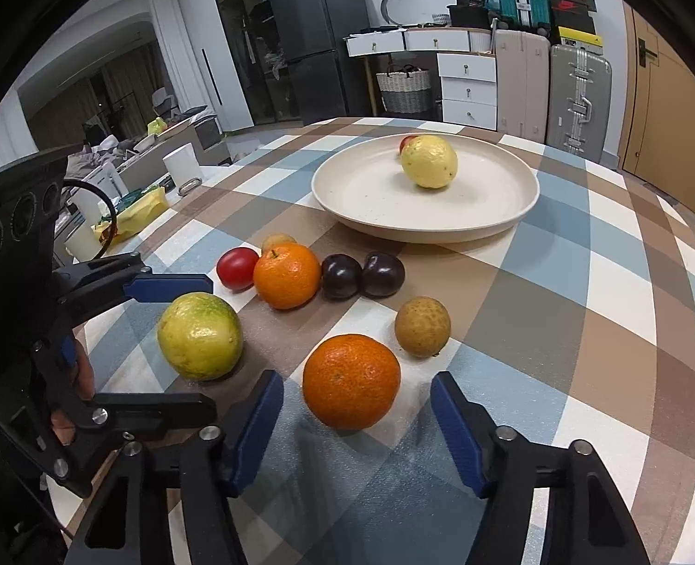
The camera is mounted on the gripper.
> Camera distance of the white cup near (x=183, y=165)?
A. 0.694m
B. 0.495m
A
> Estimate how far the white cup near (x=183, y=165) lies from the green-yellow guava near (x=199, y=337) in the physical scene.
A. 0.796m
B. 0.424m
A
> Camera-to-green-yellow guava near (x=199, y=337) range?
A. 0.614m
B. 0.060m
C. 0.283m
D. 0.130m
D
